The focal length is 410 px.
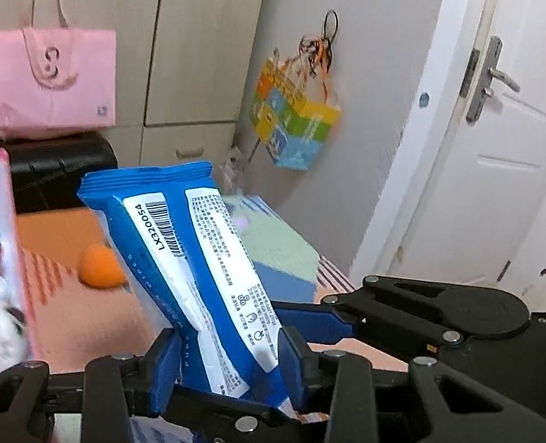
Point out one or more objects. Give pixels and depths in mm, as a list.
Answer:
- white door (515, 121): 1026 mm
- blue wipes pack (189, 259): 160 mm
- patchwork bedspread (89, 320): 336 mm
- colourful hanging bag (294, 121): 997 mm

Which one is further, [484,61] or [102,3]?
[102,3]

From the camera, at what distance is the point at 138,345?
1.080 ft

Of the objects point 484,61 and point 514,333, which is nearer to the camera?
point 514,333

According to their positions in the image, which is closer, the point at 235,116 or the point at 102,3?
the point at 102,3

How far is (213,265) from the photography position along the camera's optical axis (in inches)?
6.67

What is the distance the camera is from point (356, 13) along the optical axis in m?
0.935

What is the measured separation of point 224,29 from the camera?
1.191 metres

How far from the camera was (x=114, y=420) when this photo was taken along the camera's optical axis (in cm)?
6.5

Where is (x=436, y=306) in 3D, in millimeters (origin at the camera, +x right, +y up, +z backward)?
(73, -36, -169)

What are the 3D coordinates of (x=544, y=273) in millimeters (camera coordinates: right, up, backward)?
(1143, -198, -1445)

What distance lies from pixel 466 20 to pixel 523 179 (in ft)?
2.235

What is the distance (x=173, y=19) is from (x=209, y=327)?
114.0 cm

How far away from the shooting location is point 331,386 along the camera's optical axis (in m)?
0.102

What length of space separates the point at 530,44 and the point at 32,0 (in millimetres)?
1296

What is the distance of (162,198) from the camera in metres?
0.161

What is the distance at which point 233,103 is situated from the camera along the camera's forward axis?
136.7 cm
